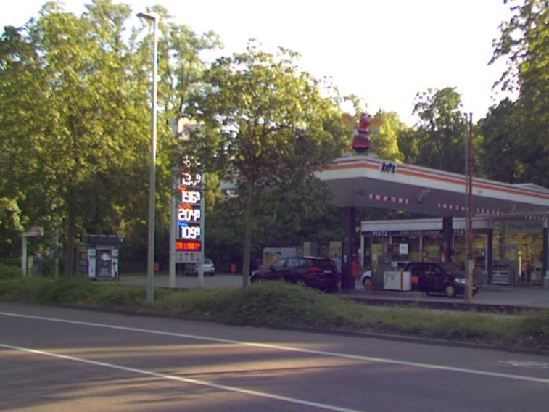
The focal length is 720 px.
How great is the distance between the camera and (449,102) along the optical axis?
65.4 metres

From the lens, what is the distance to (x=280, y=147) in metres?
18.0

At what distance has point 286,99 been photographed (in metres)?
18.6

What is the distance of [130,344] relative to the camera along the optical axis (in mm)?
12953

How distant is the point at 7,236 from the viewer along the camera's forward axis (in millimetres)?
56423

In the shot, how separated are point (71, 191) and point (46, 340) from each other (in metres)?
11.3

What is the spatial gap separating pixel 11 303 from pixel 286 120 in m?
13.8

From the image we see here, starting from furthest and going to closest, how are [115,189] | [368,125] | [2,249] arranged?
1. [2,249]
2. [368,125]
3. [115,189]

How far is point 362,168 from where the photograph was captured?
89.4ft

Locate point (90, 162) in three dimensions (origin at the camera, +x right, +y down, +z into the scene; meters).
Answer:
(-6.90, -1.57, 28.47)

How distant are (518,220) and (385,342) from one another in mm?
30913

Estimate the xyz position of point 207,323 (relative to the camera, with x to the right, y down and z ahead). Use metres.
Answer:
(-1.66, 2.93, 18.65)

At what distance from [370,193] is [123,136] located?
10196 mm

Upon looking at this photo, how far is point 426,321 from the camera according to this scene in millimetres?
15425

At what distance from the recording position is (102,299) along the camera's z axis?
23.2m

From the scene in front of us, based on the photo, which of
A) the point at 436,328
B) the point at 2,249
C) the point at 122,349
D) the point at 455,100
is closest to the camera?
the point at 122,349

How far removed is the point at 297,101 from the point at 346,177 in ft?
32.4

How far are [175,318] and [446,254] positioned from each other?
867 inches

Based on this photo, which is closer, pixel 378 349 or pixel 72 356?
pixel 72 356

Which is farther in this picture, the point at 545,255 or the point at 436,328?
the point at 545,255

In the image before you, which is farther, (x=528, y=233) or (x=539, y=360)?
(x=528, y=233)

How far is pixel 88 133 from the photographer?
2328 centimetres

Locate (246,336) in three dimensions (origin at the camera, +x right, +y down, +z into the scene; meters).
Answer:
(-0.56, 2.69, 15.37)
